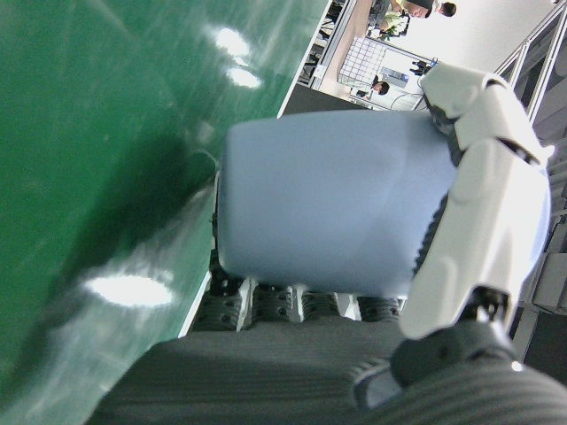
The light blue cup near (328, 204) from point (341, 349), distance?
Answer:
around 50mm
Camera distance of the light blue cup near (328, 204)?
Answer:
around 127mm
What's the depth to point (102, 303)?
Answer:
around 131mm
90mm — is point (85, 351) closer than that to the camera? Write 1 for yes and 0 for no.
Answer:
0
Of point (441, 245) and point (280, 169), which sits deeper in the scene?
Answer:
point (280, 169)
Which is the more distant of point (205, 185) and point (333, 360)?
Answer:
point (205, 185)
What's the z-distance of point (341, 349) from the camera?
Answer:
around 88mm
